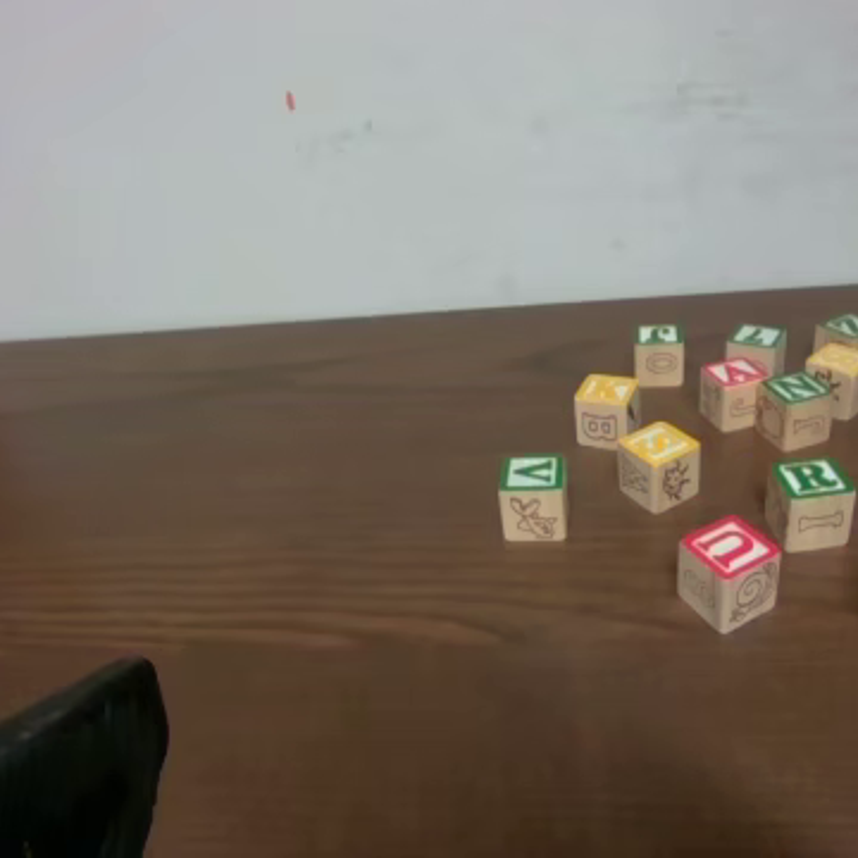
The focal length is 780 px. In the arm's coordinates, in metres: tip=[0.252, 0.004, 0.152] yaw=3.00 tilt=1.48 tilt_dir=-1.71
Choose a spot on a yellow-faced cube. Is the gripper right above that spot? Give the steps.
Yellow-faced cube: at (658, 451)
Where the gripper would land: below the image
Offset right in the image ≈ 0.053 m
Offset up in the image ≈ 0.253 m
Image right, in the arm's axes = (cos(yaw), sin(yaw)) = (cos(3.00), sin(3.00)) = (-0.990, 0.141)
Image up, in the arm's axes = (-sin(yaw), cos(yaw)) = (-0.141, -0.990)
Move = offset right * image right + offset up * image up = 0.053 * (-0.990, 0.141) + 0.253 * (-0.141, -0.990) = (-0.088, -0.243) m
New position = tip + move = (0.252, 0.004) + (-0.088, -0.243) = (0.164, -0.239) m
Length of the move = sqrt((-0.088)^2 + (-0.243)^2) = 0.258 m
Lined up (within 0.02 m)? 0.258 >= 0.02, so no
